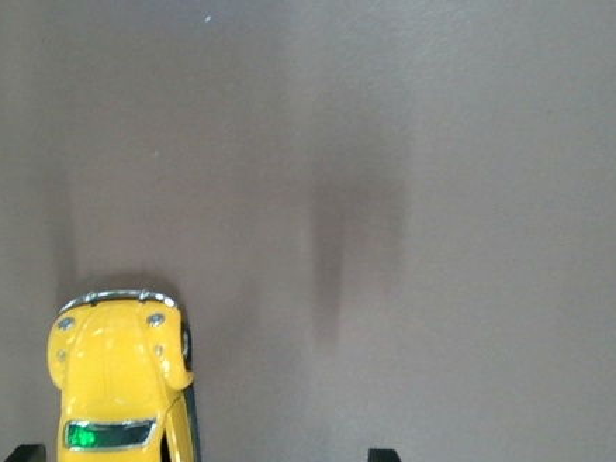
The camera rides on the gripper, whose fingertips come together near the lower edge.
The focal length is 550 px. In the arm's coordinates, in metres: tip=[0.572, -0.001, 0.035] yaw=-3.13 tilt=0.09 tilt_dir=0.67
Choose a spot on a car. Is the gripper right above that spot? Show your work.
Car: at (125, 450)
Going straight down, the gripper lands at: (225, 406)
Gap right in the picture ≈ -0.028 m
Gap up in the picture ≈ -0.001 m
Picture right, in the arm's axes = (cos(yaw), sin(yaw)) = (cos(-3.13), sin(-3.13)) = (-1.000, -0.012)
Picture up, in the arm's axes = (-sin(yaw), cos(yaw)) = (0.012, -1.000)
Move = gap right · picture right + gap up · picture up = -0.028 · (-1.000, -0.012) + (-0.001) · (0.012, -1.000) = (0.028, 0.001) m
Target = tip + move = (0.572, -0.001) + (0.028, 0.001) = (0.600, 0.000) m
Length of the move = √(0.028² + 0.001²) = 0.028 m
Lined up (within 0.02 m)? 0.028 ≥ 0.02, so no
